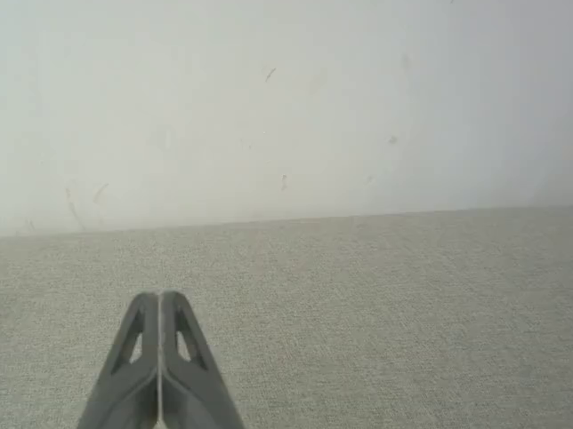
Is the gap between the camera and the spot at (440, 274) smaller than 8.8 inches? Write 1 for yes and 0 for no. 0
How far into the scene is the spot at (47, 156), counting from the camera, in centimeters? Roughly 47.0 centimeters.
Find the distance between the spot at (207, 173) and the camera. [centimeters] Roughly 53.5 centimeters.
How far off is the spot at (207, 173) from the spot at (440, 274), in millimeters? Roughly 281 millimeters.
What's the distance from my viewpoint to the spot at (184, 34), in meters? Roughly 0.448 meters.
